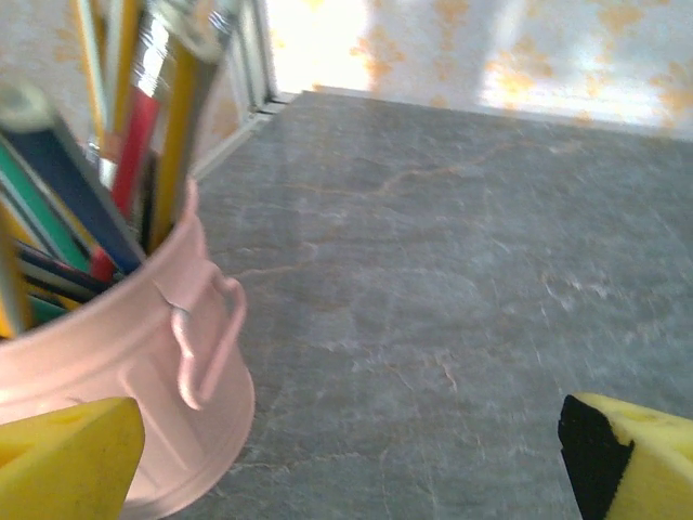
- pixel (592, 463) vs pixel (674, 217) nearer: Pixel (592, 463).
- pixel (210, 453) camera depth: 0.164 m.
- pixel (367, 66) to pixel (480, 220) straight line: 0.256 m.
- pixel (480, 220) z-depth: 0.297 m.
